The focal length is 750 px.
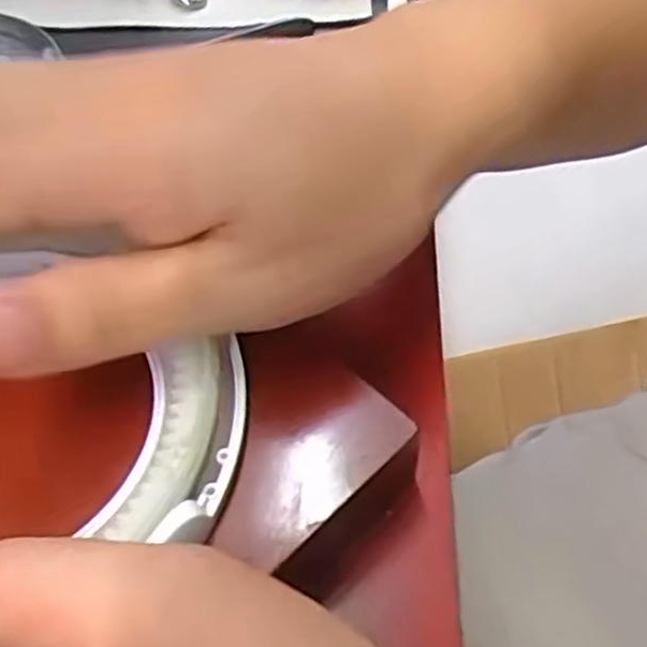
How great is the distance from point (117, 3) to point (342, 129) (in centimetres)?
33.0

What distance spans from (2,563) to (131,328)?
2.17 inches

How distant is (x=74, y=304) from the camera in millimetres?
163

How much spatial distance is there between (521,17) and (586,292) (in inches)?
24.30

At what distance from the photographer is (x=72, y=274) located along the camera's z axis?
0.542ft

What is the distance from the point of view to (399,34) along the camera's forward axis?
0.647ft

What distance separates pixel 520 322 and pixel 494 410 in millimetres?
101

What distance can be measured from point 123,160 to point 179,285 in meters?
0.029

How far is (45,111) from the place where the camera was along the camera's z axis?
171 mm

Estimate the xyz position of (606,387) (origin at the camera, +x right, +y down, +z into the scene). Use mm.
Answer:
(313, 71, 815)

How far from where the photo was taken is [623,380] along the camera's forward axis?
814 millimetres

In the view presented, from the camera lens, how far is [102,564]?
131 mm

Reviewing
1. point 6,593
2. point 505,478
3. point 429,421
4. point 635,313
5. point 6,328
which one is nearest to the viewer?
point 6,593

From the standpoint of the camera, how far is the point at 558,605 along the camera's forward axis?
36.1 centimetres

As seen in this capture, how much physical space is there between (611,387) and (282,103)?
73.5 cm

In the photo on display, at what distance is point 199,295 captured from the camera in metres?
0.168

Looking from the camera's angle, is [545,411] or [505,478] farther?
[545,411]

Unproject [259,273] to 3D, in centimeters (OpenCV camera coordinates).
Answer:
(-1.4, -1.1, 16.8)

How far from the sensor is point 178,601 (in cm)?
12.1

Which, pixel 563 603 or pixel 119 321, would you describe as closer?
pixel 119 321

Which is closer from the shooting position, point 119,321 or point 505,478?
point 119,321

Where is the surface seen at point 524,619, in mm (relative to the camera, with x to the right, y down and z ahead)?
(97, 143, 358)

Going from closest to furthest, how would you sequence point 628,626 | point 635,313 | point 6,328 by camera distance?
point 6,328 → point 628,626 → point 635,313
